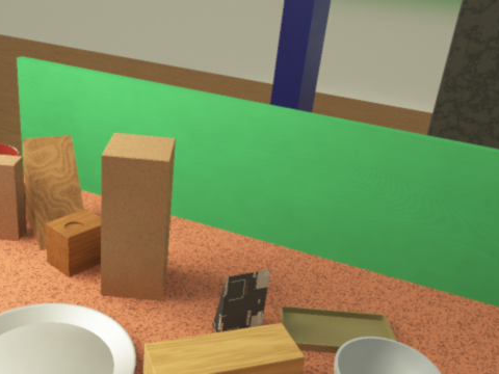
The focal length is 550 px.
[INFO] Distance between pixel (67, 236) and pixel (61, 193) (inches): 4.6
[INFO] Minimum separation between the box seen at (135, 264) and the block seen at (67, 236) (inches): 0.3
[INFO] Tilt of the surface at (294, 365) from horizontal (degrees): 89
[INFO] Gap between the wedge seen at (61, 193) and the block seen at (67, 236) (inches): 0.3
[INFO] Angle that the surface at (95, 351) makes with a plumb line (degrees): 90
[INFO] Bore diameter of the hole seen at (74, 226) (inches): 0.9
